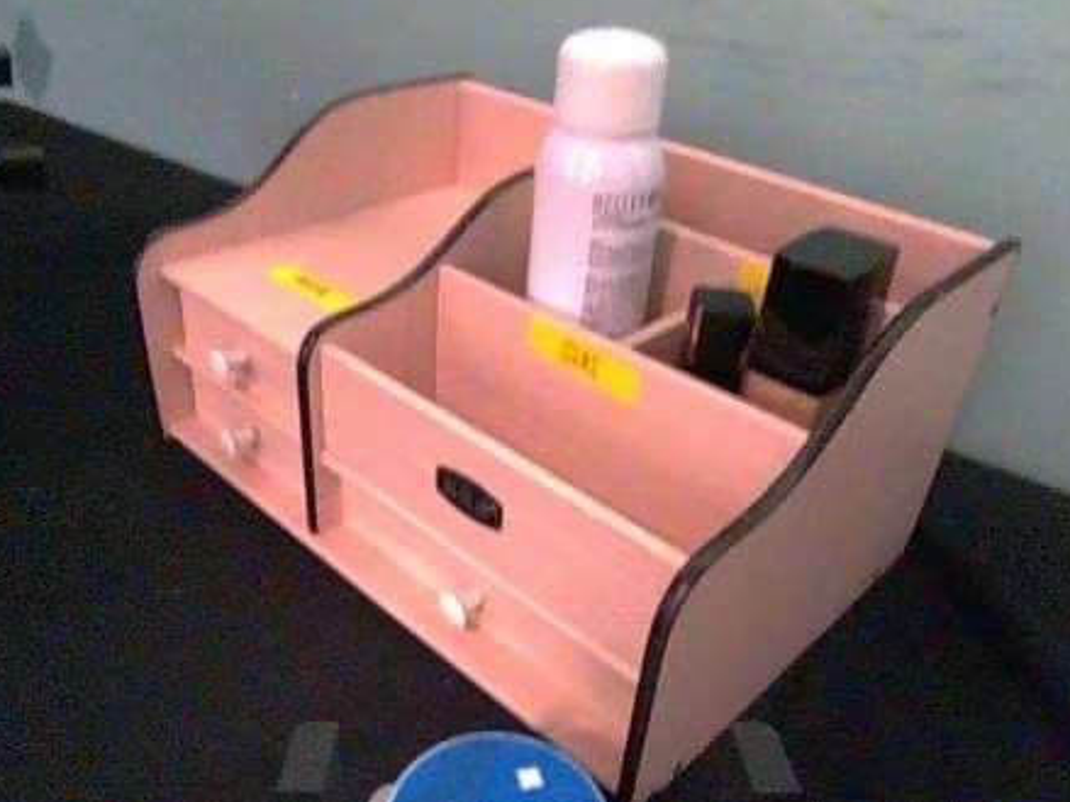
Prompt: 3 cm of clearance, enough for the bottle?
Options: No | Yes
Response: No

Prompt: How much length does the bottle have?
Options: 2.4 cm | 6.0 cm | 9.5 cm | 3.8 cm
Response: 9.5 cm

Prompt: Set the gripper width for the cap @ <610, 81>: how wide is it?
Options: 1.8 cm | 0.9 cm | 3.4 cm | 6.5 cm
Response: 3.4 cm

Prompt: please estimate depth for the bottle
Options: 107.6 cm | 46.9 cm | 71.1 cm | 31.0 cm
Response: 31.0 cm

